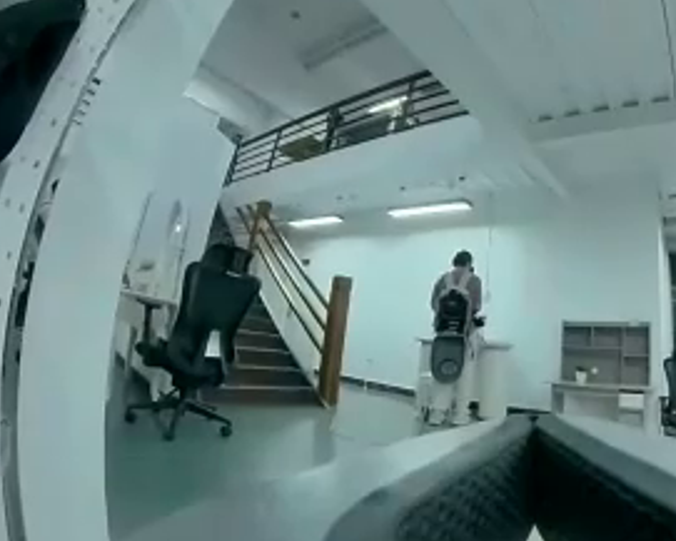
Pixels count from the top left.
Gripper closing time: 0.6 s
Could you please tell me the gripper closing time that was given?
The gripper closing time is 0.6 s.
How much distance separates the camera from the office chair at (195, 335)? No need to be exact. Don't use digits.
two hundred forty-five centimetres
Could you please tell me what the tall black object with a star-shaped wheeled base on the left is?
It is an office chair.
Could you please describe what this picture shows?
It shows a bright, white-walled indoor space with a staircase, a railed upper level, desks, black office chairs and a person with a backpack standing with their back to the camera.
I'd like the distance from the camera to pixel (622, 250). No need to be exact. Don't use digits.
three hundred nine centimetres
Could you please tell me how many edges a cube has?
A cube has 12 edges.
